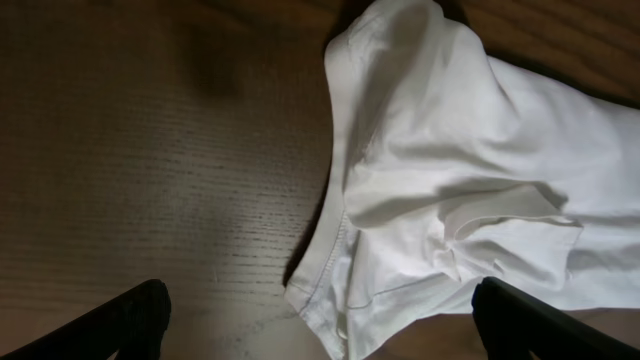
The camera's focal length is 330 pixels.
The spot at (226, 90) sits 17.5 centimeters from the camera.
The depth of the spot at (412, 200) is 21.9 centimeters.
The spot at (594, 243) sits 26.1 centimeters from the camera.
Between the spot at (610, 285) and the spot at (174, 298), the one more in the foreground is the spot at (174, 298).
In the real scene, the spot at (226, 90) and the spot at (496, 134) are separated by 16.5 centimeters, point to point.
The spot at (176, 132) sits 17.8 centimeters from the camera.
